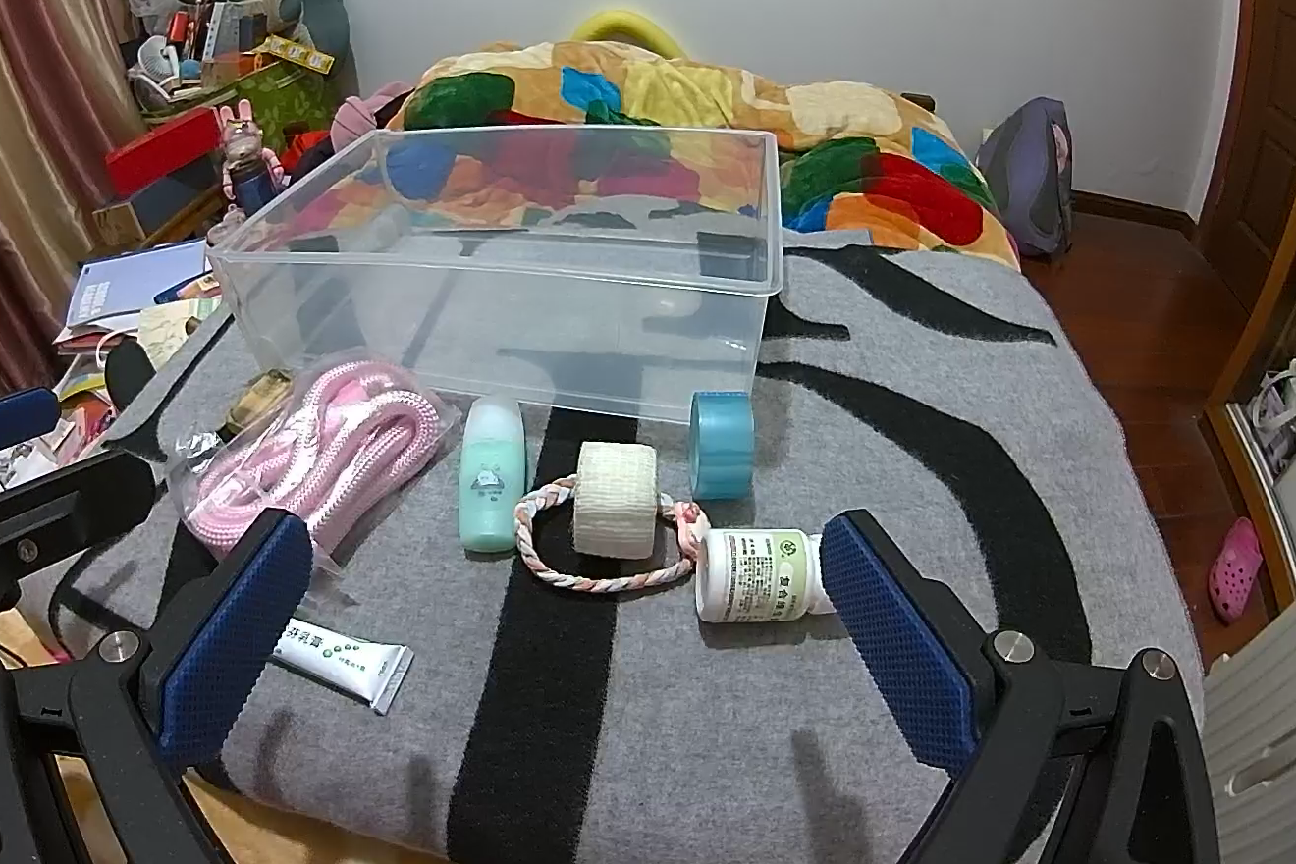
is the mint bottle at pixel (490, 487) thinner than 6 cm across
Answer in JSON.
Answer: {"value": true}
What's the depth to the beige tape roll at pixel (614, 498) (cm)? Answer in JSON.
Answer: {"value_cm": 17.8}
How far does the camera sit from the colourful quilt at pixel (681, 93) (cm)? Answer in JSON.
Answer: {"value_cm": 84.6}
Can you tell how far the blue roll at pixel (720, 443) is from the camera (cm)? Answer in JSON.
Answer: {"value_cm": 19.3}
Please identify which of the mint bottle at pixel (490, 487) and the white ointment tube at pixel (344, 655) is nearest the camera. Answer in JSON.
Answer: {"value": "white ointment tube"}
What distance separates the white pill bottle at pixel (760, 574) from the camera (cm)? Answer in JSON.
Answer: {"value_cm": 15.7}
